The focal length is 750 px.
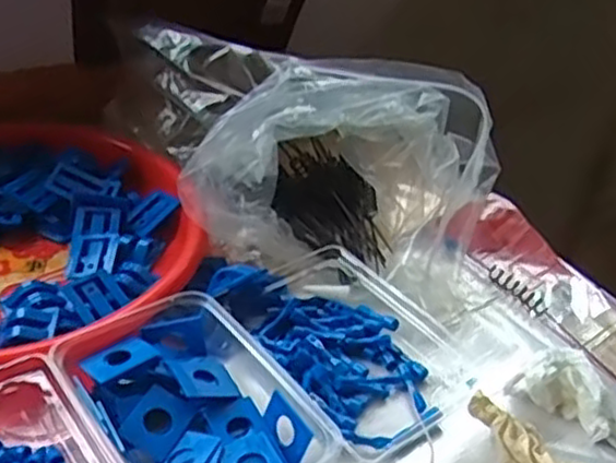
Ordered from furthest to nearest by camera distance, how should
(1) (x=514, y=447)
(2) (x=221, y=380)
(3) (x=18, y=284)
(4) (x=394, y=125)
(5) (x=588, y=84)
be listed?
(5) (x=588, y=84) > (4) (x=394, y=125) > (3) (x=18, y=284) > (2) (x=221, y=380) > (1) (x=514, y=447)

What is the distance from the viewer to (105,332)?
1.594 feet

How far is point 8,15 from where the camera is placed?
0.729 meters

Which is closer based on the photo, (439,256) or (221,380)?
(221,380)

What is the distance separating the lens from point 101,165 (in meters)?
0.660

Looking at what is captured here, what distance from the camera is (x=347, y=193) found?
67.6cm

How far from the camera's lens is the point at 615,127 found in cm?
143.5

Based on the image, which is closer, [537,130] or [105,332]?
[105,332]

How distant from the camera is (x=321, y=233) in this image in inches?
24.75

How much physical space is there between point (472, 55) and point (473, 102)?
0.922 metres

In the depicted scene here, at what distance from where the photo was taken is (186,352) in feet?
1.663

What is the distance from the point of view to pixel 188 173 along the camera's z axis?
1.947ft

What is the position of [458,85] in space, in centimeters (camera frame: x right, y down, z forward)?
(12.3, -12.0, 61.9)

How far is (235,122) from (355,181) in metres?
0.133

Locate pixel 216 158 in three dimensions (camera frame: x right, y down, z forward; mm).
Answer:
(-73, -58, 604)

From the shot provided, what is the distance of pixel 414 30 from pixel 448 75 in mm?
902

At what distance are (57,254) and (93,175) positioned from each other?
0.271 feet

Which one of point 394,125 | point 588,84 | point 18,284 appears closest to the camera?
point 18,284

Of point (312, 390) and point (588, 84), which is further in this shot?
point (588, 84)

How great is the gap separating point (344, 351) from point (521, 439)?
0.465 feet

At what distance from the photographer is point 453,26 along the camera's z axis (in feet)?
4.796

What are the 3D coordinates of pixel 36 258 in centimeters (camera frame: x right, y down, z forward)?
(-21.1, 2.1, 58.9)

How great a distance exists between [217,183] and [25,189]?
6.17 inches
